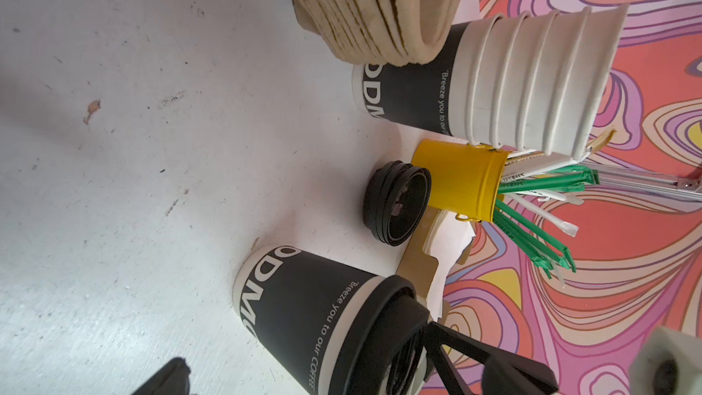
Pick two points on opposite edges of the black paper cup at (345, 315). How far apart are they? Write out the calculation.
Physical size ~ 8.1 cm
Opposite edges: (285, 368), (392, 275)
Size in the image = sqrt((392 - 285)**2 + (368 - 275)**2) = 142 px
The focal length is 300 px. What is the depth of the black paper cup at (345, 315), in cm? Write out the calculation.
Depth = focal length * physical size / size in the image = 300 * 8.1 / 142 = 17.1 cm
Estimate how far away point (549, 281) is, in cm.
73.6
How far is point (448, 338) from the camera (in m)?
0.202
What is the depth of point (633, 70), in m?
0.544
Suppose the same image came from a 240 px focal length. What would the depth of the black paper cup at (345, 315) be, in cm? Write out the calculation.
Depth = focal length * physical size / size in the image = 240 * 8.1 / 142 = 13.7 cm
